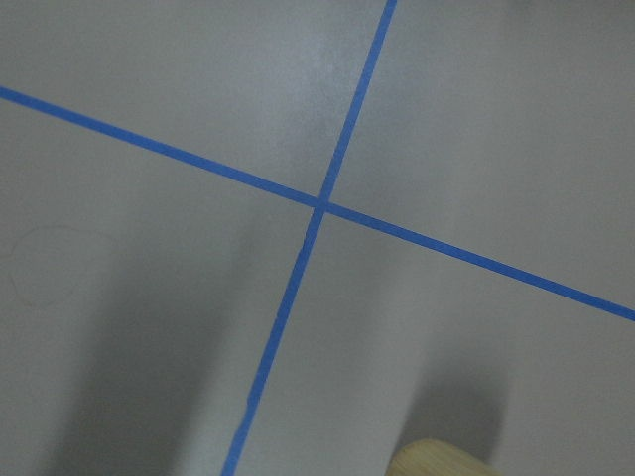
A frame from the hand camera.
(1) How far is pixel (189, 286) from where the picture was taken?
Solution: 15.3in.
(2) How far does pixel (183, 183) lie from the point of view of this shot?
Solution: 15.9in.
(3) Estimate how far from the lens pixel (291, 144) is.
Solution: 16.7in.
